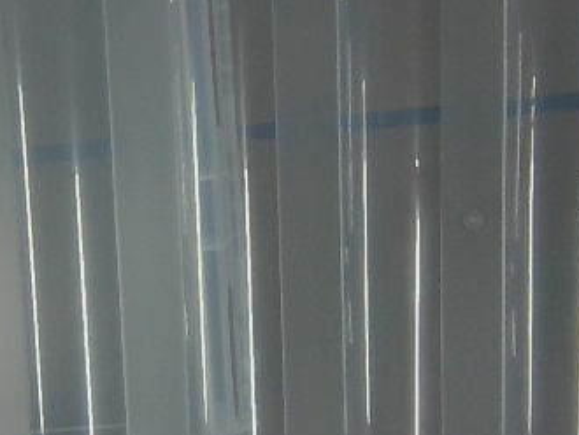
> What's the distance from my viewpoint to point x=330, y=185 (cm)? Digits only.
49
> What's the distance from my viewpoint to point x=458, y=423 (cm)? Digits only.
33
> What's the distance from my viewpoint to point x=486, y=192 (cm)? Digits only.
32
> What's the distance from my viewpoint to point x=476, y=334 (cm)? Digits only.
32
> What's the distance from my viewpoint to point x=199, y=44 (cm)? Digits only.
30
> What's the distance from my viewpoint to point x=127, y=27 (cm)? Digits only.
29
